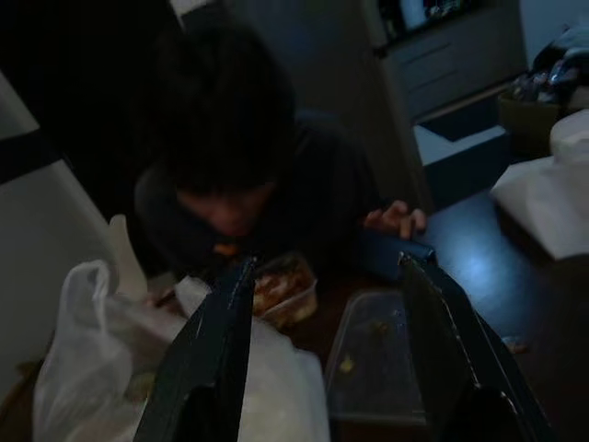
Which of pixel (533, 305) and pixel (535, 252) is the camera farther from?
pixel (535, 252)
If you stretched a string from pixel (533, 305) straight to pixel (485, 212), how long would it be, in centimetres?
18.3
Less than 120 cm between the lens and pixel (362, 186)? Return a boolean.
true
